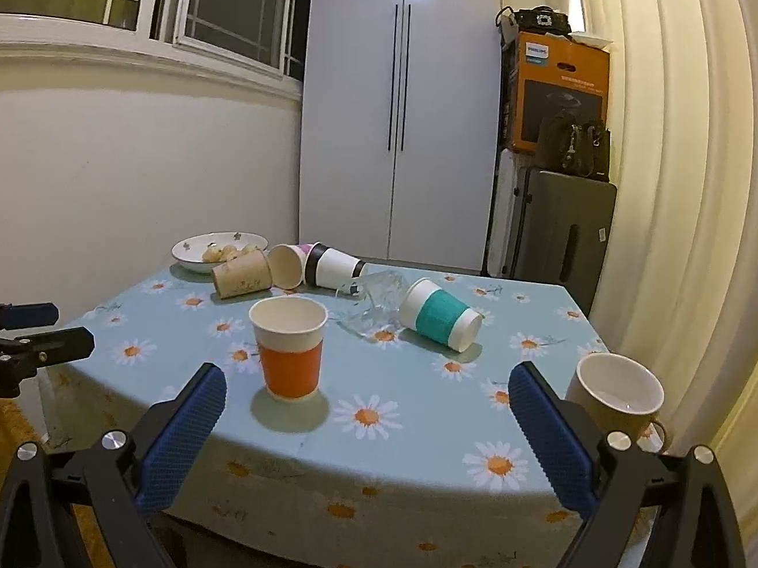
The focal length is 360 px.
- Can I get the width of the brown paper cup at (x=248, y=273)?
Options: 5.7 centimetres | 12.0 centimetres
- 5.7 centimetres
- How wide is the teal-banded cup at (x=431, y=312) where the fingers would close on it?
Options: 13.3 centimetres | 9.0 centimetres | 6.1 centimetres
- 6.1 centimetres
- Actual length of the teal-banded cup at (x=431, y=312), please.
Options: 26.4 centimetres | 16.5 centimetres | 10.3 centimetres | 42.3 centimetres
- 10.3 centimetres
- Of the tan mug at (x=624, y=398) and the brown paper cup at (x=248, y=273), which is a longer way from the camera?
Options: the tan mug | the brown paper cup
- the brown paper cup
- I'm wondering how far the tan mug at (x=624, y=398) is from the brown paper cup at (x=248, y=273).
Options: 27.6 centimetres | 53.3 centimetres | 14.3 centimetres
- 53.3 centimetres
